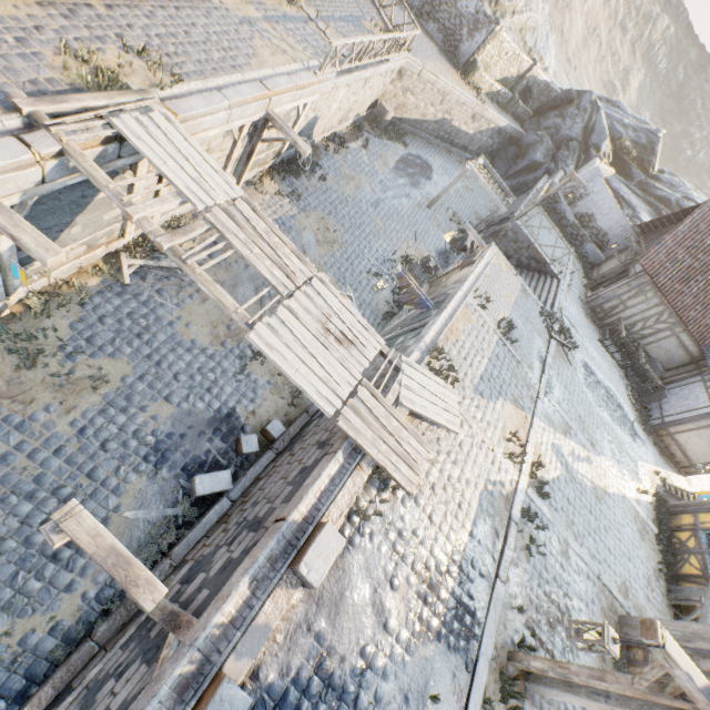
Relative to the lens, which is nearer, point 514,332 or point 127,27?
point 127,27

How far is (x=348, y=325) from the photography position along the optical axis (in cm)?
731

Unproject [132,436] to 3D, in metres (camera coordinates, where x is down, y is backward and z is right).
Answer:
(1.69, -7.38, -4.62)

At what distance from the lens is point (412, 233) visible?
1798 centimetres

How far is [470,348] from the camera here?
10.3 metres

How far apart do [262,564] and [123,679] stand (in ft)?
7.45

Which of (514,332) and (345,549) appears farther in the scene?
(514,332)

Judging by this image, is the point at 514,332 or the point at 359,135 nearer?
the point at 514,332

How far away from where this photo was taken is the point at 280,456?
838 cm

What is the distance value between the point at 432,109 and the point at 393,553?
995 inches

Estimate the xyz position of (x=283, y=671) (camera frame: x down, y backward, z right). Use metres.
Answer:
(3.98, -4.46, -0.90)

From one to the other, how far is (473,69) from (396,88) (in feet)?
25.8

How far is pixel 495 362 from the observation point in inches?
427

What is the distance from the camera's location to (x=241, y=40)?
390 inches

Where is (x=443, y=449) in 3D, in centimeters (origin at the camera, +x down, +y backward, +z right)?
(210, -787, 195)

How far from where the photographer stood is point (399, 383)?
761 centimetres

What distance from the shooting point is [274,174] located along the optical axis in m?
13.5

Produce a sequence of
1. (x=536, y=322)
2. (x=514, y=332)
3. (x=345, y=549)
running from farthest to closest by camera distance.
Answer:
(x=536, y=322) → (x=514, y=332) → (x=345, y=549)

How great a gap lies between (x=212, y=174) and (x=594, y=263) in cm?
2398

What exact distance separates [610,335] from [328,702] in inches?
824

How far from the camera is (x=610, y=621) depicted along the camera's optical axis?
8.88m

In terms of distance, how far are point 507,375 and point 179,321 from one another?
31.1ft

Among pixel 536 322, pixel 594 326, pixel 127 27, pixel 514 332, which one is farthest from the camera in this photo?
pixel 594 326
